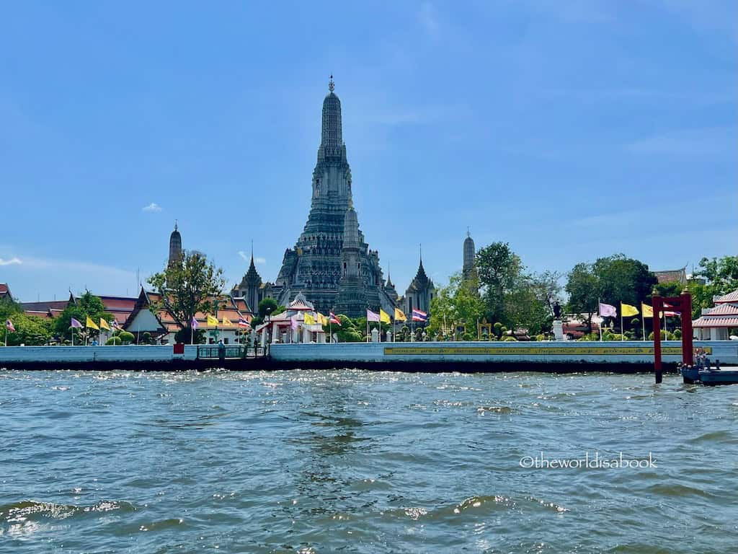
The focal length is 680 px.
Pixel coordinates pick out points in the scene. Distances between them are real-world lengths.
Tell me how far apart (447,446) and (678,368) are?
2213cm

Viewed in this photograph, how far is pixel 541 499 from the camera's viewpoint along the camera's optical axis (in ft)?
35.6

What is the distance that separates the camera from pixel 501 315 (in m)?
60.7

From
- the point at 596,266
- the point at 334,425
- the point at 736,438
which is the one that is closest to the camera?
the point at 736,438

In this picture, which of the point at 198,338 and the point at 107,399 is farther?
the point at 198,338

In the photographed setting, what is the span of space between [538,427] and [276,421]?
7.22 metres

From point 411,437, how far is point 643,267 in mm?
68270

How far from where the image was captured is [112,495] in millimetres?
11414

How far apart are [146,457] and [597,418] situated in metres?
11.9

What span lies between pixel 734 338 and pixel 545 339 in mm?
18772

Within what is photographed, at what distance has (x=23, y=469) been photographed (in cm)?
1372

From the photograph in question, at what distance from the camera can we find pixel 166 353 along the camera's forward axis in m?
47.7

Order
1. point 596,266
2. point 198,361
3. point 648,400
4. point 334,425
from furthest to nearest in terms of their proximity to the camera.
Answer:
point 596,266 → point 198,361 → point 648,400 → point 334,425

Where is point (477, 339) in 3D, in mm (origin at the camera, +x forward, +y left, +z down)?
(58406, -9267, 5326)

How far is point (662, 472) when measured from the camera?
12430 millimetres

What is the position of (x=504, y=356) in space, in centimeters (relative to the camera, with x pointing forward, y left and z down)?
(4100, -815, 478)

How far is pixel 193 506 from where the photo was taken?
10.8 meters

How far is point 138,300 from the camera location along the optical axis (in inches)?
2985

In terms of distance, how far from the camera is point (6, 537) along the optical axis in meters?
9.52

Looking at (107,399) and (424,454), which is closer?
(424,454)

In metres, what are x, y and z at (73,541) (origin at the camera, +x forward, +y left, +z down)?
(9.23, 3.98, 3.56)

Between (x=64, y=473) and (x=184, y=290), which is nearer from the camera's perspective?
(x=64, y=473)

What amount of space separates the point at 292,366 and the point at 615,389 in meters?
24.0
